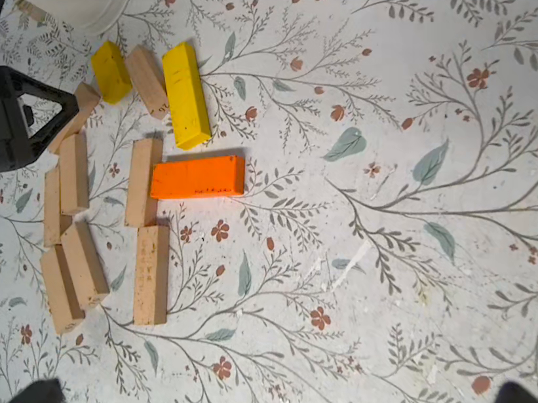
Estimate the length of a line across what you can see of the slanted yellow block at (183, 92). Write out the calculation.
True span ≈ 9.4 cm
Edges: (174, 47), (195, 146)
Span in the image = √((195 − 174)² + (146 − 47)²) = 101 px
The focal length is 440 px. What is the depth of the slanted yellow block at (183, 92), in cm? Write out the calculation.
Distance = focal length × true span ÷ span in the image = 440 × 9.4 ÷ 101 = 41.0 cm
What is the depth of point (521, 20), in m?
0.28
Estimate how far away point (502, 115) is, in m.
0.27
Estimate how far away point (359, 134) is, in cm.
31.8
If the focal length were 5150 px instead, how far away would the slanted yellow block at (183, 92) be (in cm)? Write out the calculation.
Distance = focal length × true span ÷ span in the image = 5150 × 9.4 ÷ 101 = 479.3 cm
